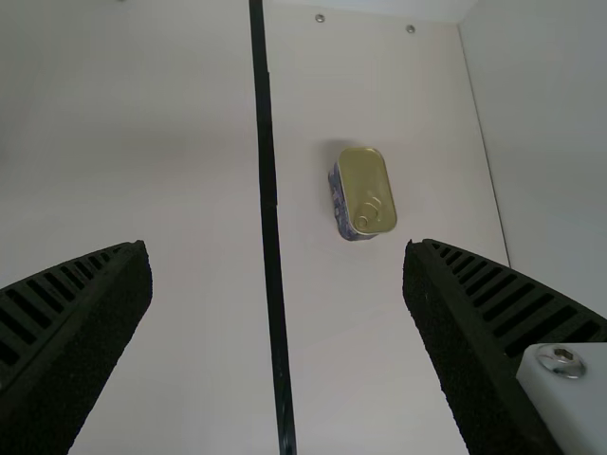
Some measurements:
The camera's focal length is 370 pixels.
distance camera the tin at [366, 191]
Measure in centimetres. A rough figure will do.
~41 cm
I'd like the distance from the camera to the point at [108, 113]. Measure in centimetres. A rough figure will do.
~41 cm
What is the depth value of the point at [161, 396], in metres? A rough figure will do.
~0.35 m
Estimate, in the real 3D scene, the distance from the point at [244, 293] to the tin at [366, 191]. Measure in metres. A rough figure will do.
~0.17 m
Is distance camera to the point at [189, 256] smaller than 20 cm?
No
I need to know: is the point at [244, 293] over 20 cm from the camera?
Yes
